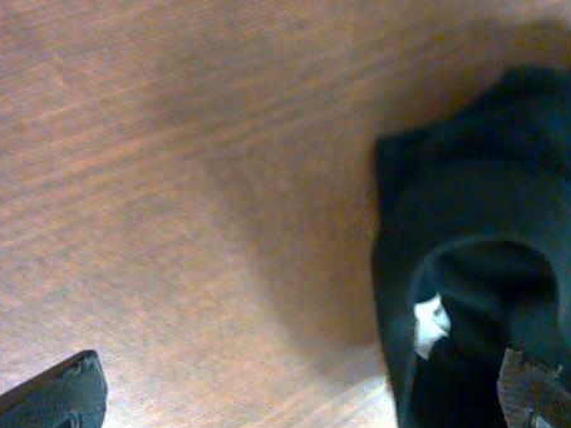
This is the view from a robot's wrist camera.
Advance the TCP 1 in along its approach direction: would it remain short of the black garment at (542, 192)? Yep
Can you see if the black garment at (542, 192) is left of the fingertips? Nope
